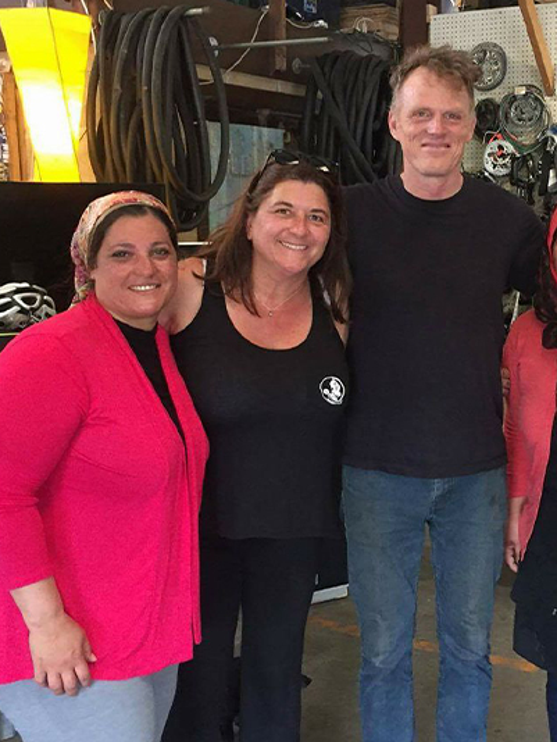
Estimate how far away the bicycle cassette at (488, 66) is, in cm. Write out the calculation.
Endpoints: (487, 41), (487, 91)
Physical size ≈ 29.3 cm
Size in pixels = 91 - 41 = 50 px
Focal length ≈ 930 px
Depth = focal length · physical size / size in pixels = 930 · 29.3 / 50 = 545.0 cm
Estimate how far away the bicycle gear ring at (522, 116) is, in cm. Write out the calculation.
Endpoints: (525, 85), (525, 146)
Physical size ≈ 34.6 cm
Size in pixels = 146 - 85 = 61 px
Depth = focal length · physical size / size in pixels = 930 · 34.6 / 61 = 527.5 cm
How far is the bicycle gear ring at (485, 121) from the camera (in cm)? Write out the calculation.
Endpoints: (484, 98), (483, 140)
Physical size ≈ 24.6 cm
Size in pixels = √((484 - 483)² + (140 - 98)²) = 42 px
Depth = focal length · physical size / size in pixels = 930 · 24.6 / 42 = 544.7 cm
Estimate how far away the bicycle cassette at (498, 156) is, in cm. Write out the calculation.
Endpoints: (499, 133), (499, 178)
Physical size ≈ 25.5 cm
Size in pixels = 178 - 133 = 45 px
Depth = focal length · physical size / size in pixels = 930 · 25.5 / 45 = 527.0 cm
